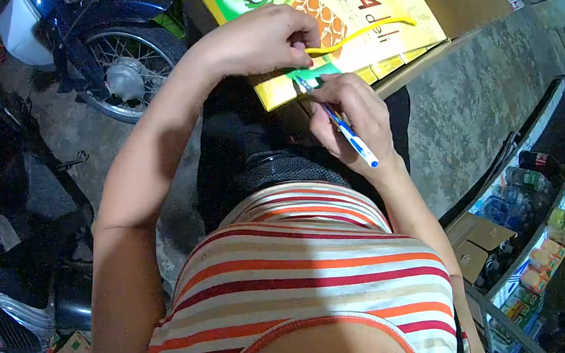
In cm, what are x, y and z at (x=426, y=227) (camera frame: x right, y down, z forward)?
(18.9, 6.4, 28.1)

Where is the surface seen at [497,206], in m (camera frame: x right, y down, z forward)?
(1.045, 0.117, 0.861)

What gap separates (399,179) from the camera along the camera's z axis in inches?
10.60

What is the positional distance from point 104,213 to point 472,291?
1.008m

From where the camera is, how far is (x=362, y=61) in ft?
0.910

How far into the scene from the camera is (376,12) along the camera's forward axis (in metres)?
0.264

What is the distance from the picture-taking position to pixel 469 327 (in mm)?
187

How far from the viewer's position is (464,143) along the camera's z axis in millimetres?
1017

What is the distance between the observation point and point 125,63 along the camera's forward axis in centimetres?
63.8

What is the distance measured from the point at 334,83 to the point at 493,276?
932 millimetres

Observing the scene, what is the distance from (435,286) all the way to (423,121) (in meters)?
1.037

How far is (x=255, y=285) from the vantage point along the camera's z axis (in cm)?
15.9

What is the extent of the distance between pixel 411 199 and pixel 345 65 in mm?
185

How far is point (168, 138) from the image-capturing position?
0.674 ft

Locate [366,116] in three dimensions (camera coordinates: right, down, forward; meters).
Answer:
(0.075, -0.056, 0.210)

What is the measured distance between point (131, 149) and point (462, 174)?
4.456 feet

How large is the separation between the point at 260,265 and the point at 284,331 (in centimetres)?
5.0

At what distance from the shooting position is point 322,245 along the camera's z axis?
0.611ft
